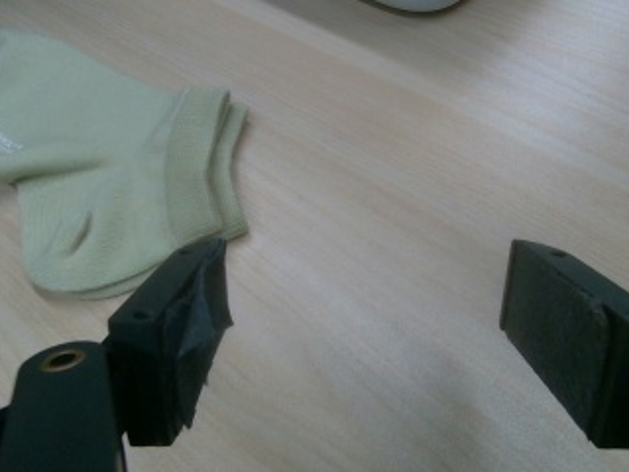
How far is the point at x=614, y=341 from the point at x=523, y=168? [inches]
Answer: 4.5in
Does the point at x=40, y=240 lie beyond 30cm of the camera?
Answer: no
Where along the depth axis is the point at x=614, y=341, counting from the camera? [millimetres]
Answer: 65mm
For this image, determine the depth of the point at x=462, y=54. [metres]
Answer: 0.203m
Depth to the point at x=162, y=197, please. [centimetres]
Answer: 17.1cm
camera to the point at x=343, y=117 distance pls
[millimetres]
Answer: 188mm
